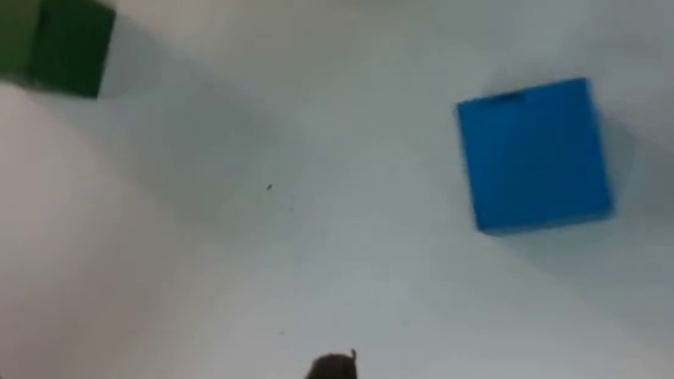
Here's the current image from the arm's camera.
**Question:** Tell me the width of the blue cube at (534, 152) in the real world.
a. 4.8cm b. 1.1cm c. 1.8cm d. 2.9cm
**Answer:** a

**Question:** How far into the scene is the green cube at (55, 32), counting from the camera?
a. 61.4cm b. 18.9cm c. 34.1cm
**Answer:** c

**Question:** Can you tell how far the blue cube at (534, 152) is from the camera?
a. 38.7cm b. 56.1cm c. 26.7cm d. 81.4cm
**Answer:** c

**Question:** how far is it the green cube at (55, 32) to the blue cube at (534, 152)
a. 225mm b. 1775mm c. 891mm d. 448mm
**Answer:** a

